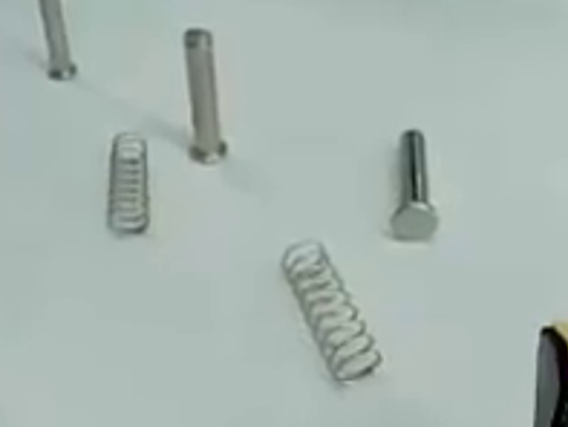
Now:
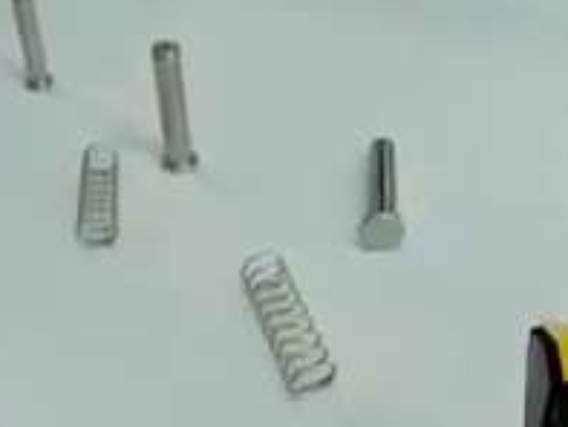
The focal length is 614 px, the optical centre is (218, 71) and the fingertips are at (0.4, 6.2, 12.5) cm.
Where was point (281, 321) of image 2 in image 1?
[324, 310]
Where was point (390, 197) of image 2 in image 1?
[422, 188]
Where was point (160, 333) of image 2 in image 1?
[194, 323]
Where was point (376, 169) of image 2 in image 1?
[407, 160]
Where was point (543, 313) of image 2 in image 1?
[558, 315]
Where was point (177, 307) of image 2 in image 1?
[212, 297]
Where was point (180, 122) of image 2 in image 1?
[210, 112]
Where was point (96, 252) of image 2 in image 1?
[127, 241]
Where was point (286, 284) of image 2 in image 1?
[328, 272]
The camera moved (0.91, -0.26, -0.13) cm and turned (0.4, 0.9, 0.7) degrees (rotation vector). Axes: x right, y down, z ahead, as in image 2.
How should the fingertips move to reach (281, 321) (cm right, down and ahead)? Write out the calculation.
Same point in image 1: (324, 310)
Lens distortion: too large to triangulate
Depth ≈ 19.2 cm
Right of the camera ≈ 2.1 cm
Down from the camera ≈ 8.3 cm
Offset = (right, down, depth) − fingertips = (2.1, 8.3, 19.2) − (0.4, 6.2, 12.5) = (1.7, 2.1, 6.7) cm
Between the fingers? no
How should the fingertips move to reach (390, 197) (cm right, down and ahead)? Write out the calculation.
Same point in image 1: (422, 188)
Lens distortion: too large to triangulate
Depth ≈ 22.9 cm
Right of the camera ≈ 6.7 cm
Down from the camera ≈ 4.9 cm
Offset = (right, down, depth) − fingertips = (6.7, 4.9, 22.9) − (0.4, 6.2, 12.5) = (6.3, -1.3, 10.4) cm
Between the fingers? no
